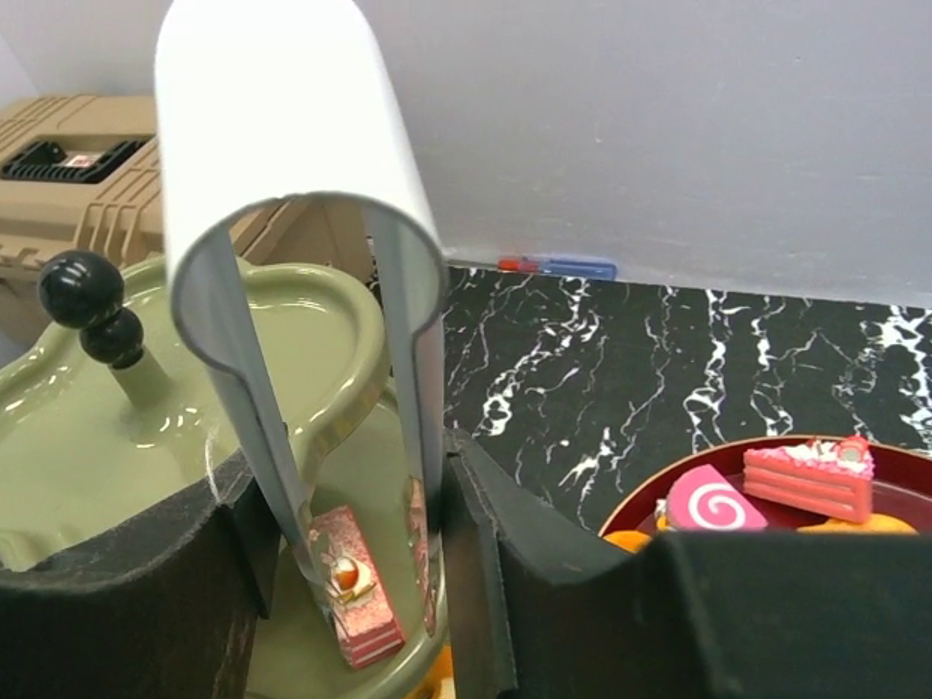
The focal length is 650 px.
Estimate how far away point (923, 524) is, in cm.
40.0
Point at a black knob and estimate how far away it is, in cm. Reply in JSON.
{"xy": [83, 285], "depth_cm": 22.7}
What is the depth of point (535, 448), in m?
0.51
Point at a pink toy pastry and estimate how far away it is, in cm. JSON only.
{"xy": [815, 475], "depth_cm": 40.3}
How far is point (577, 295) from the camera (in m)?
0.62
